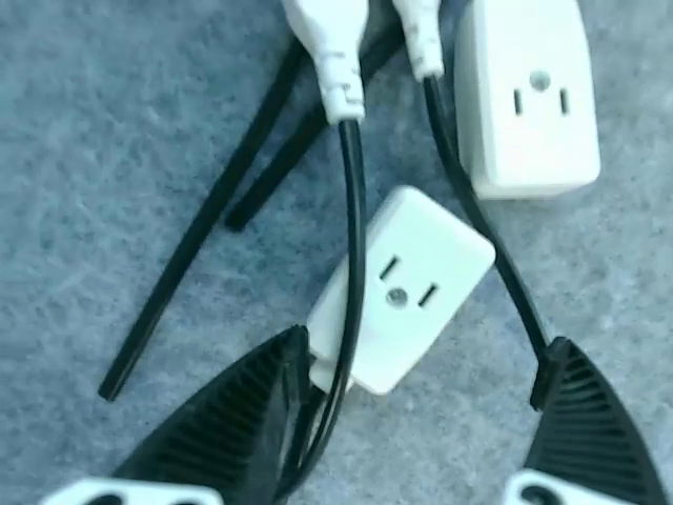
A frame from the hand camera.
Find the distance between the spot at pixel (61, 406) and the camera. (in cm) 14.6 centimeters
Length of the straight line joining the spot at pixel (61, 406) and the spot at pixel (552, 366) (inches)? 5.6 inches
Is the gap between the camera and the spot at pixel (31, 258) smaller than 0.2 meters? yes
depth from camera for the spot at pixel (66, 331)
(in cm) 14.5 centimeters
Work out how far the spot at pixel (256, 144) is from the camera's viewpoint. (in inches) 5.8 inches
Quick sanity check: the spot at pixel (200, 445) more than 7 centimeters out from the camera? yes
